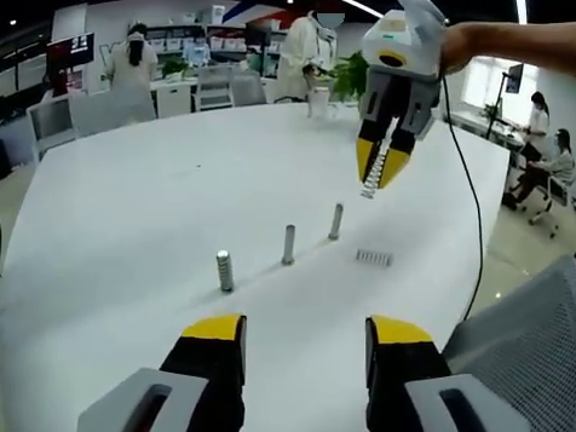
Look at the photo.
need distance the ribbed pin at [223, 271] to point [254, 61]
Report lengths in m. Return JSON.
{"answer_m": 4.53}
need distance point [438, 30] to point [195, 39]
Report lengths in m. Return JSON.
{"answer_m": 5.76}
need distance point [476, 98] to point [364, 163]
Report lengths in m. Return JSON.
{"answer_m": 5.59}
